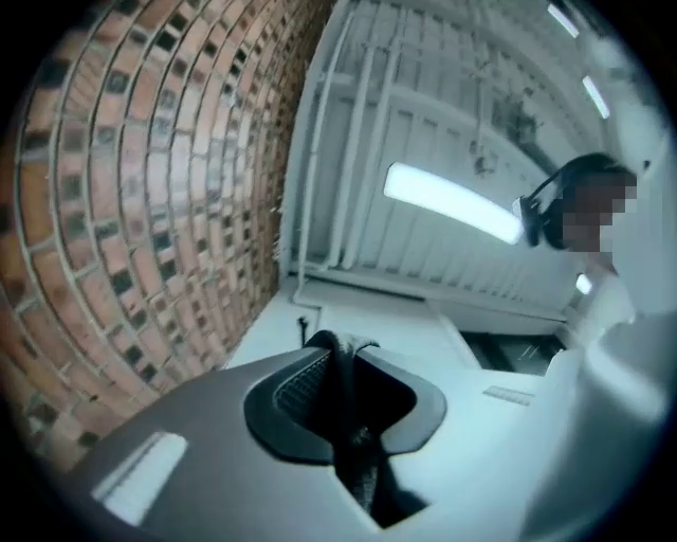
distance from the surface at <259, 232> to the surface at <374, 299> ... 102 cm.
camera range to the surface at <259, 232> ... 71 cm.
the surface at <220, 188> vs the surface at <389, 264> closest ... The surface at <220, 188>.
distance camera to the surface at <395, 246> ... 142 cm.
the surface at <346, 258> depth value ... 121 cm.
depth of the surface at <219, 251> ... 46 cm.
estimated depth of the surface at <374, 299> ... 132 cm.
